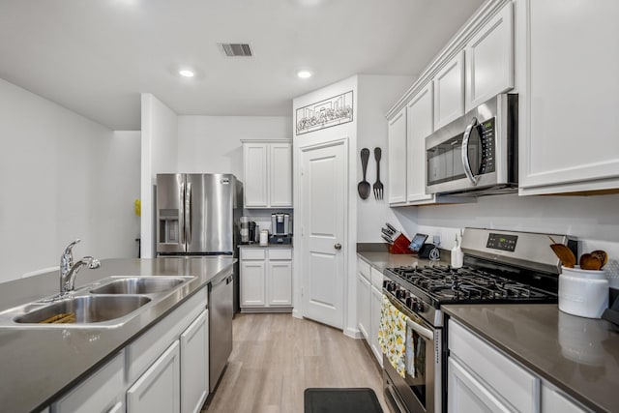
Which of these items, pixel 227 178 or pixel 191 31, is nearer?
pixel 191 31

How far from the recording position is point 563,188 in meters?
1.11

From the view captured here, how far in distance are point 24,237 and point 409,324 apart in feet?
14.2

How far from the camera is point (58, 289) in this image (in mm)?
1624

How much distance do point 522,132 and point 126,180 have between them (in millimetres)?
5951

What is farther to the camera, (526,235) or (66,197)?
(66,197)

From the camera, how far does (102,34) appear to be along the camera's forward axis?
8.16 ft

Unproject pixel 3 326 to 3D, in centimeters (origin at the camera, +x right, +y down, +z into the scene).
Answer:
(-105, 41, 107)

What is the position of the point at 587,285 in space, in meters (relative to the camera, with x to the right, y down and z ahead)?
(1.02, 0.29, 1.14)

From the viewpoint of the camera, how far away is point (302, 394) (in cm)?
222

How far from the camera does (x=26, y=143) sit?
12.0 ft

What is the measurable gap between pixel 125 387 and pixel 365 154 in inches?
108

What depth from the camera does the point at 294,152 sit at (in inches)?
153

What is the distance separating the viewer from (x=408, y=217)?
326 cm

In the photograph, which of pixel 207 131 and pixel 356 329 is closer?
pixel 356 329

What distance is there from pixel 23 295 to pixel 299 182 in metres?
2.71

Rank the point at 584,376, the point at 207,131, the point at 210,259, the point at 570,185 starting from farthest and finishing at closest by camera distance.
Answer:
the point at 207,131 → the point at 210,259 → the point at 570,185 → the point at 584,376

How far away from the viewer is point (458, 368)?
1.24m

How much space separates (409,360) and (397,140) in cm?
196

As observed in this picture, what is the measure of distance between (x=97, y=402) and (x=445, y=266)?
83.7 inches

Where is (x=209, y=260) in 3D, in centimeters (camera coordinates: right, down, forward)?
(-86, 46, 267)

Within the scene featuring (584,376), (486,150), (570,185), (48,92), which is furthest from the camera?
(48,92)

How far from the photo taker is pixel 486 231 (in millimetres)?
2012
